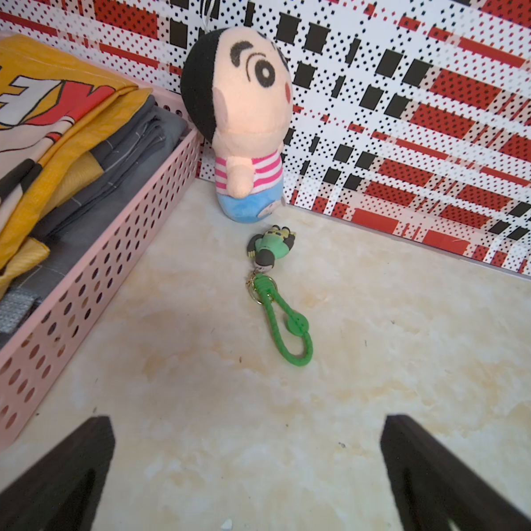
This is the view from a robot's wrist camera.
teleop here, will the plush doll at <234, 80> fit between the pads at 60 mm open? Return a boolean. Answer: False
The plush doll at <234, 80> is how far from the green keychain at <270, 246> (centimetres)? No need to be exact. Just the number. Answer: 15
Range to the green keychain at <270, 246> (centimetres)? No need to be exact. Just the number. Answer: 32
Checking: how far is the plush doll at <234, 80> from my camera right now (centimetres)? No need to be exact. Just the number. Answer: 24
